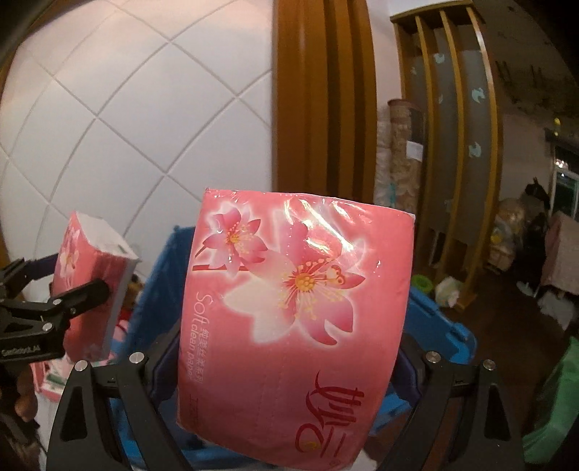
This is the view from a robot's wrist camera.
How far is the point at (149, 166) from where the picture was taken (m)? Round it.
0.71
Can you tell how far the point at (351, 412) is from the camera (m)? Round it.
0.06
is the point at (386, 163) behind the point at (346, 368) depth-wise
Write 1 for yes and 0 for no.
1
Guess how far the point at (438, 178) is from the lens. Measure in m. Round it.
1.05
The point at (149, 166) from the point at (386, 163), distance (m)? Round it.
1.09
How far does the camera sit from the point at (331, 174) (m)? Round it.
0.89
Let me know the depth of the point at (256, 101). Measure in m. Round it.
0.78
